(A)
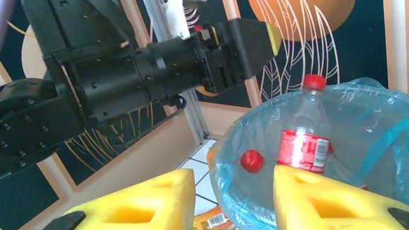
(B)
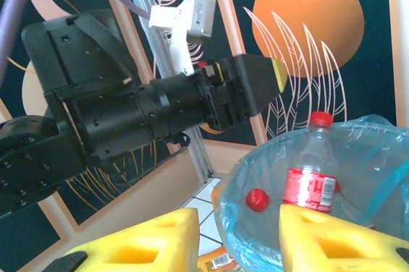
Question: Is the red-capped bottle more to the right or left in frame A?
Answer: right

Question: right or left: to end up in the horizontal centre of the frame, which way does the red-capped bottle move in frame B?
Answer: left

